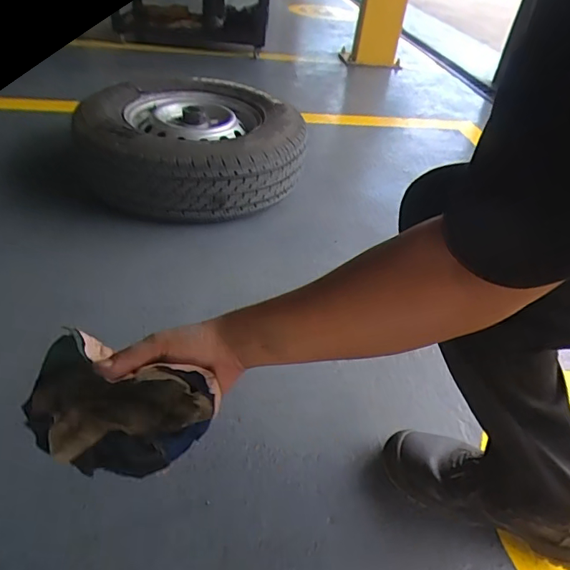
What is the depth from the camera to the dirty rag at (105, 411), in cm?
42.1
